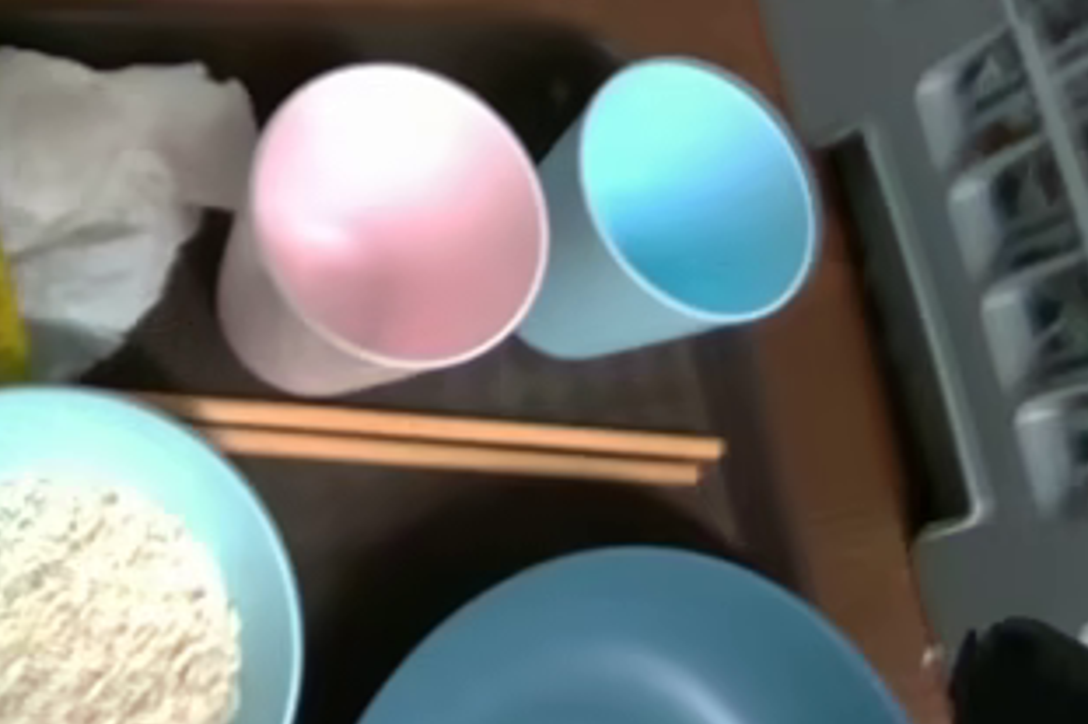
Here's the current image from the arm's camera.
**Question:** If a tool must reach the light-blue cup @ [676, 183] from the side facing the white-pink cup @ [390, 239], is that right or left, from the camera's view? Return JSON.
**Answer:** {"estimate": "left"}

**Question:** If the light-blue cup @ [676, 183] tows the wooden chopstick @ [257, 414] behind it, which way is the pair heading in the image, left or right? Return JSON.
**Answer:** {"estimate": "right"}

**Question:** In top-left-origin pixel coordinates, is the y of the light-blue cup @ [676, 183] minus the y of the wooden chopstick @ [257, 414] negative or positive? Return JSON.
**Answer:** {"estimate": "negative"}

**Question:** Want the wooden chopstick @ [257, 414] farther from the image centre? Push it from which side, left or right? Return JSON.
**Answer:** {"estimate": "right"}

